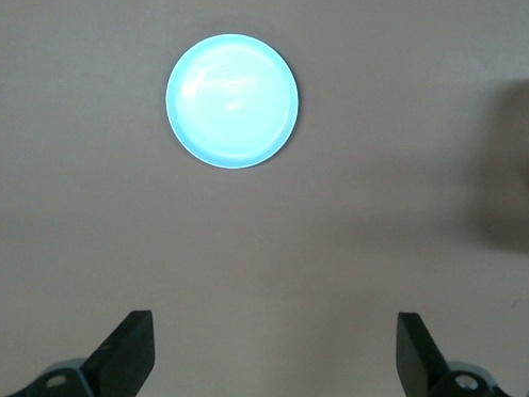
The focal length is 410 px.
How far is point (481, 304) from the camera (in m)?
0.65
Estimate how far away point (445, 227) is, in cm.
62.6
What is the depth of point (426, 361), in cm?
11.6
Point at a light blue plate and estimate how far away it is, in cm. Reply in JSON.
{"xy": [231, 89], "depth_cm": 58.9}
